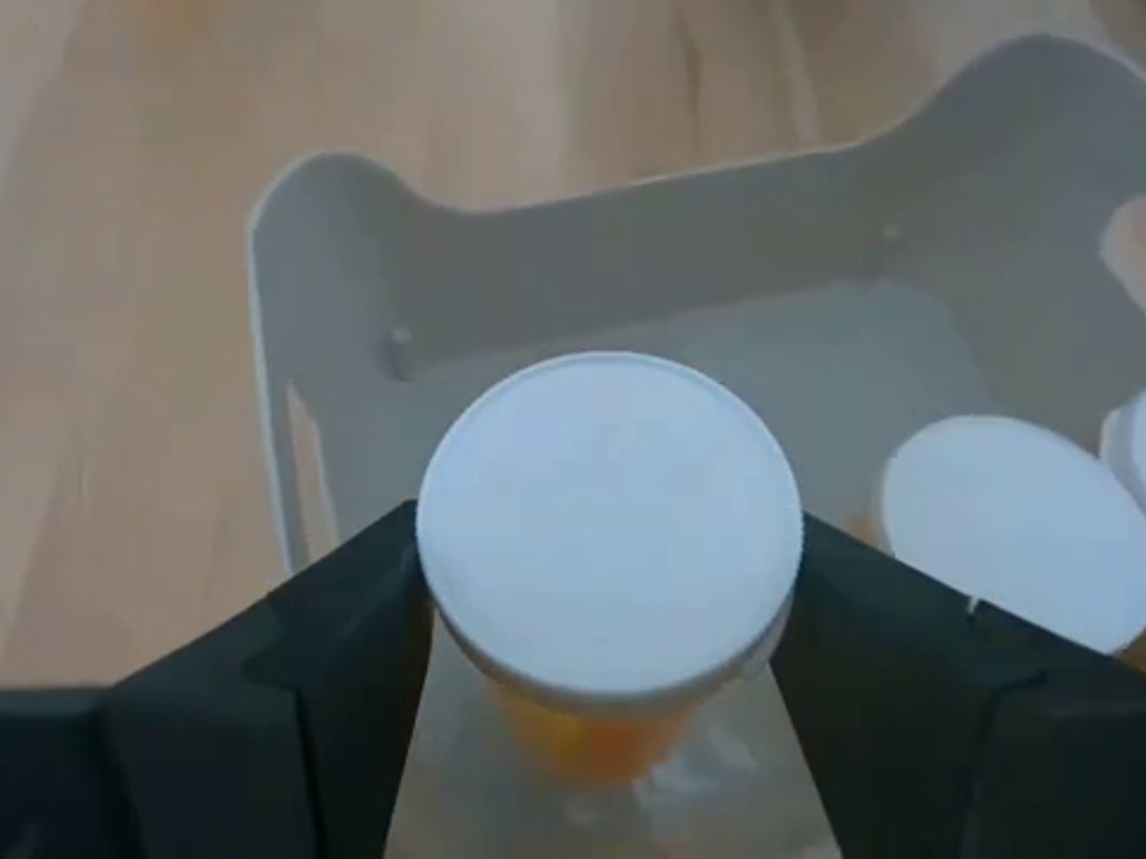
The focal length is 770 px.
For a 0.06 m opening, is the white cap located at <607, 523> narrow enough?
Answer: yes
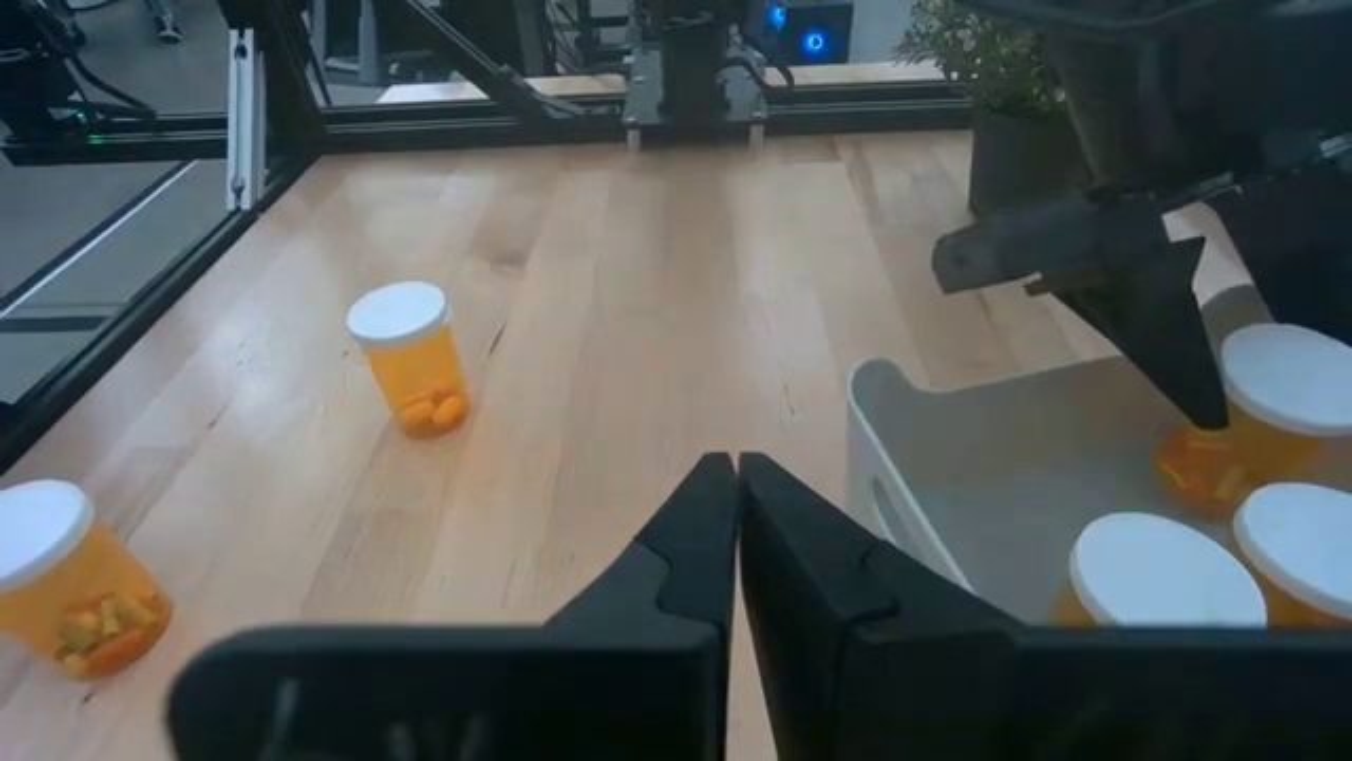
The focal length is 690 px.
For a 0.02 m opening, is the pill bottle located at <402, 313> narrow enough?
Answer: no
